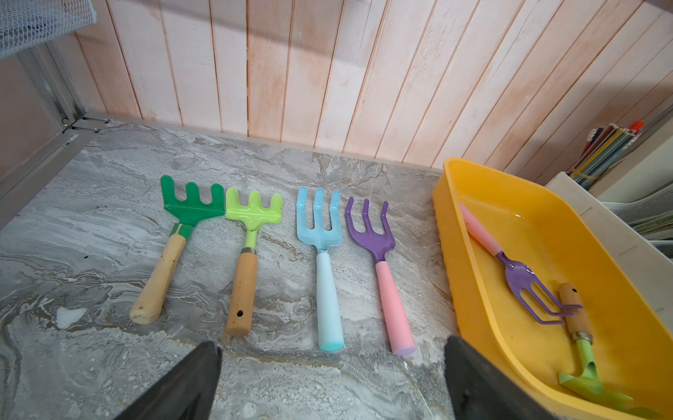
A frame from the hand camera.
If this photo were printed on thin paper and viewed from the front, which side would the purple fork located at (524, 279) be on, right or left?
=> right
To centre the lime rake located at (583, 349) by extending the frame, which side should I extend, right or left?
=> right
